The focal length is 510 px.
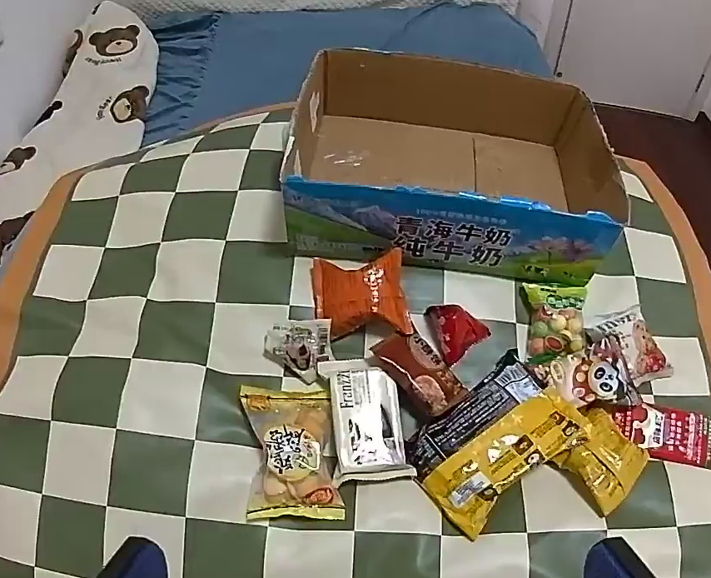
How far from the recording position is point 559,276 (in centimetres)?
48.2

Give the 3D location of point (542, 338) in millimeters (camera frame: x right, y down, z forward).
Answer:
(179, 43, 469)

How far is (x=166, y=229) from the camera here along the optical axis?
1.720 feet

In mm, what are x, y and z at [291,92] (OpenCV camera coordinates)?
(-166, -526, 1281)

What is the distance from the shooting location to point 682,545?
35.5cm

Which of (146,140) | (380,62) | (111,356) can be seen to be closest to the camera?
(111,356)

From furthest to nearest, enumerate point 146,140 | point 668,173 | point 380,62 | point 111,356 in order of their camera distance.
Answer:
point 668,173 > point 146,140 > point 380,62 > point 111,356

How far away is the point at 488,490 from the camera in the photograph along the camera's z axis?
38.8 cm

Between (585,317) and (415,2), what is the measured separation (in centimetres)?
152.7

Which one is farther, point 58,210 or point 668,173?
point 668,173

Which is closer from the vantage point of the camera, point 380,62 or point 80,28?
point 380,62

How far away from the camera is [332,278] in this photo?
0.480 metres

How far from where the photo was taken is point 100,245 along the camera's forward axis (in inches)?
20.41

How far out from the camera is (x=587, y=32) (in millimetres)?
1737

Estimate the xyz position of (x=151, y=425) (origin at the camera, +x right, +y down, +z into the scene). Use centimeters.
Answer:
(-18.2, 11.4, 41.7)

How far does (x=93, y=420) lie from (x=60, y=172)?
2.808 ft

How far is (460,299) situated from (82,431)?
37.8cm

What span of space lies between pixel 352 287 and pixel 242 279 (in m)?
0.108

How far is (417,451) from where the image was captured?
1.366 ft

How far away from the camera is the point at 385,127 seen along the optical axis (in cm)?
60.4

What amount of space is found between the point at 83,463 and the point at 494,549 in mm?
367

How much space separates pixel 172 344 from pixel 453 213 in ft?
0.912
